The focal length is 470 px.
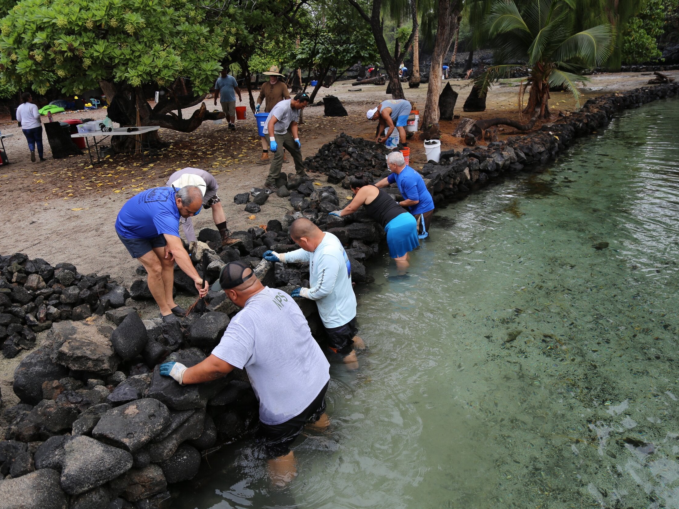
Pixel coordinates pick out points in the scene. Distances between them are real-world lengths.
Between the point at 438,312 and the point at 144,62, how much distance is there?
7082 mm

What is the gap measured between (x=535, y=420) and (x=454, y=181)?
6.56m

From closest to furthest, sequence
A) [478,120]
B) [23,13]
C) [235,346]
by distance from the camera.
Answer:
[235,346] → [23,13] → [478,120]

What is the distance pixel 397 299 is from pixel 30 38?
8127 millimetres

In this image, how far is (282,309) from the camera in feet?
10.8

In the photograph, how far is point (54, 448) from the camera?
314 centimetres

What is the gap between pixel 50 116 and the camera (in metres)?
13.3

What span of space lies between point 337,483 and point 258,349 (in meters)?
1.34

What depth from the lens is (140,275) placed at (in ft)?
19.2

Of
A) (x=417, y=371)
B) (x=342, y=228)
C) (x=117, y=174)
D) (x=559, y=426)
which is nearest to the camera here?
(x=559, y=426)

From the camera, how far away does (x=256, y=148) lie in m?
12.3

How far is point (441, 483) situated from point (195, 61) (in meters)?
8.68

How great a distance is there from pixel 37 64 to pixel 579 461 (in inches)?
417

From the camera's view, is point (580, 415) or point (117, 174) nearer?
point (580, 415)

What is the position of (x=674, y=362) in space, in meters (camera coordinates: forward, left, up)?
(4.71, -3.29, -1.06)

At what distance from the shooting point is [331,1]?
15.1 metres

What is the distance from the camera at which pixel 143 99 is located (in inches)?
459

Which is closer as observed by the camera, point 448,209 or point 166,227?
point 166,227

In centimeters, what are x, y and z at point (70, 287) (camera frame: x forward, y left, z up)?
(529, 304, -37)

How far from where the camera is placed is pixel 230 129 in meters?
15.2

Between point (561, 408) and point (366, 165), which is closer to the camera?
point (561, 408)

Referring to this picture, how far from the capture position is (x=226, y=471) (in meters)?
3.81

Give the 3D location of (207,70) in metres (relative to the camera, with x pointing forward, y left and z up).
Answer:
(9.20, 2.57, 3.58)
